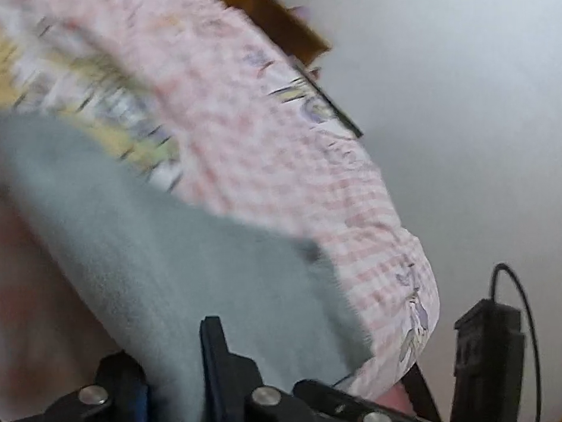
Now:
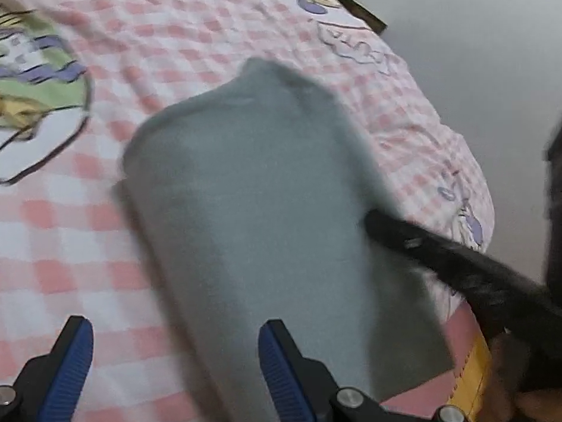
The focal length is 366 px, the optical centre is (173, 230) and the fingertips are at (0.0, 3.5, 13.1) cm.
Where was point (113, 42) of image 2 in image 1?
[184, 119]
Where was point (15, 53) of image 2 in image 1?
[123, 107]
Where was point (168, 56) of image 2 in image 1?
[219, 141]
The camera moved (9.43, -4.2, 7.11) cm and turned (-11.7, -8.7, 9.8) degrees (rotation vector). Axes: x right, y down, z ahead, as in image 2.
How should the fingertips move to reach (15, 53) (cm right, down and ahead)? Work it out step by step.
Same point in image 1: (123, 107)
Lens distortion: too large to triangulate
Depth by eye ≈ 23.3 cm
Right of the camera ≈ -11.9 cm
Down from the camera ≈ -13.3 cm
From the fingertips = (right, down, depth) − fingertips = (-11.9, -13.3, 23.3) − (0.0, 3.5, 13.1) = (-11.9, -16.8, 10.2) cm
Would closing now pinch that exact spot? no
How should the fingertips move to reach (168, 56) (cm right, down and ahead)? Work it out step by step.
Same point in image 1: (219, 141)
Lens distortion: significant, but it mostly cancels in the depth
With the camera's turn undone = (219, 141) rotated by (11.7, 8.7, -9.8) degrees = (258, 40)
Disparity in x = 258 − 168 = 90 px
Pixels from centre = 258 − 173 = 85 px
Depth = (focal length × move right − pixels from centre × move ahead) / disparity = (366 × 9.43 − 85 × 7.11) / 90 = (3451.38 − 604.35) / 90 = 2847.03 / 90 = 31.6 cm
Right of the camera ≈ -0.5 cm
Down from the camera ≈ -16.4 cm
From the fingertips = (right, down, depth) − fingertips = (-0.5, -16.4, 31.6) − (0.0, 3.5, 13.1) = (-0.5, -19.9, 18.5) cm
Would closing now pinch that exact spot? no
